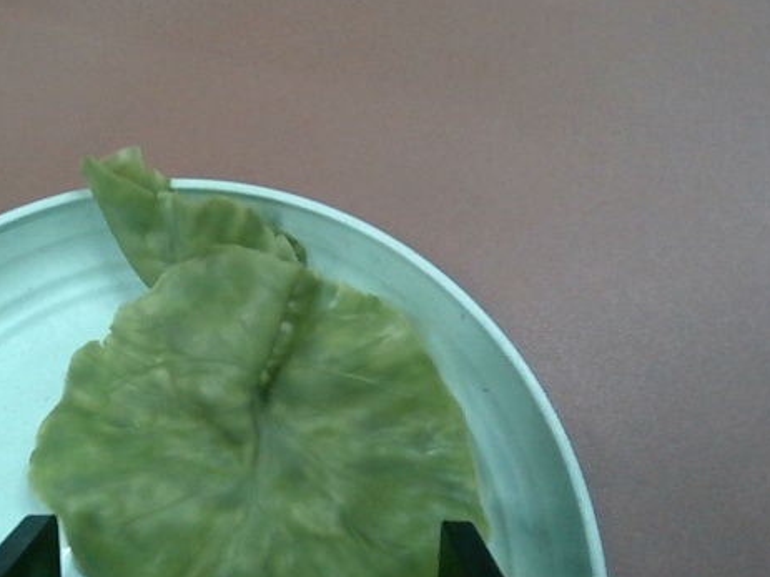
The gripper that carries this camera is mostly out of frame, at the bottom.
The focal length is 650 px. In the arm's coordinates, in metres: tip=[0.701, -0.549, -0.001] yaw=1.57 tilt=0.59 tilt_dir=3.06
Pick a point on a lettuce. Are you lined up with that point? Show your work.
Lettuce: at (250, 459)
Where the gripper would land: (250, 551)
Gap right in the image ≈ -0.001 m
Gap up in the image ≈ 0.022 m
Image right, in the arm's axes = (cos(yaw), sin(yaw)) = (cos(1.57), sin(1.57)) = (0.001, 1.000)
Image up, in the arm's axes = (-sin(yaw), cos(yaw)) = (-1.000, 0.001)
Move = gap right × image right + gap up × image up = -0.001 × (0.001, 1.000) + 0.022 × (-1.000, 0.001) = (-0.022, -0.001) m
New position = tip + move = (0.701, -0.549) + (-0.022, -0.001) = (0.679, -0.550) m
Distance to move = √((-0.022)² + (-0.001)²) = 0.022 m
Lined up (within 0.02 m)? 0.022 ≥ 0.02, so no
